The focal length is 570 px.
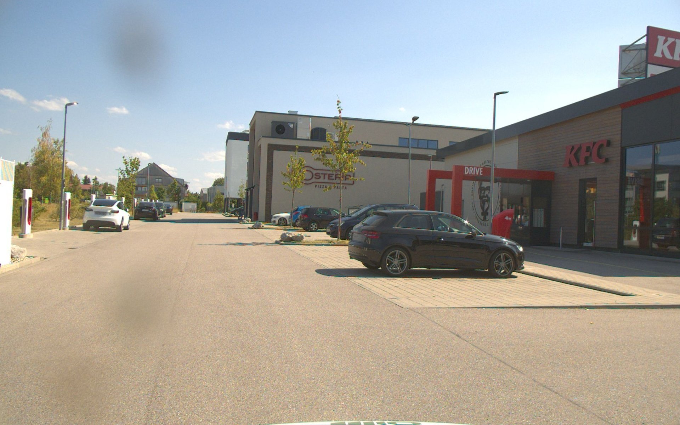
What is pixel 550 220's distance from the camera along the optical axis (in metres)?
27.6

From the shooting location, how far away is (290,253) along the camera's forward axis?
1826 centimetres

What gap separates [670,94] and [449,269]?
13.4 metres

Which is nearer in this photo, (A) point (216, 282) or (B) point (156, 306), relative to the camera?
(B) point (156, 306)

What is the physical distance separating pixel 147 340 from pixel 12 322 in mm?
2257

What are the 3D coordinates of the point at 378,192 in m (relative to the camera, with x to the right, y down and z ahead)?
(2.95, -1.39, 50.79)

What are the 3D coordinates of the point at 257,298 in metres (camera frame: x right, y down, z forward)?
(-1.44, 1.39, 9.38)

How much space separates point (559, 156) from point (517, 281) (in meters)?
16.3

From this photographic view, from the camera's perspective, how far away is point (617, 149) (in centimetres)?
2337

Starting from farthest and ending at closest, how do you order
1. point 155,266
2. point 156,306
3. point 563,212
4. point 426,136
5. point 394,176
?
point 426,136
point 394,176
point 563,212
point 155,266
point 156,306

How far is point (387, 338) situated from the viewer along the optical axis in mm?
6578

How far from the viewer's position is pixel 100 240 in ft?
81.1

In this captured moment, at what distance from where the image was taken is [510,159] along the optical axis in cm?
3175

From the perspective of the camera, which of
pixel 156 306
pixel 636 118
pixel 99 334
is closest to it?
pixel 99 334

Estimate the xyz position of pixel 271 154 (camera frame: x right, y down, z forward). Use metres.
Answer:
(-6.25, -4.38, 48.47)

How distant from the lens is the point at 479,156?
35255 mm

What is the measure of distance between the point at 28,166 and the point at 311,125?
112 feet

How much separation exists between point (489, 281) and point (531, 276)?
1.59 m

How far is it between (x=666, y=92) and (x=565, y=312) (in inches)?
620

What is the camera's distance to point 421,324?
7264mm

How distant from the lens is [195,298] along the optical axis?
9.31 metres

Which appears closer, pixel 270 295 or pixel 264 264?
pixel 270 295

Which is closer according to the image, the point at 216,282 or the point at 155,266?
the point at 216,282
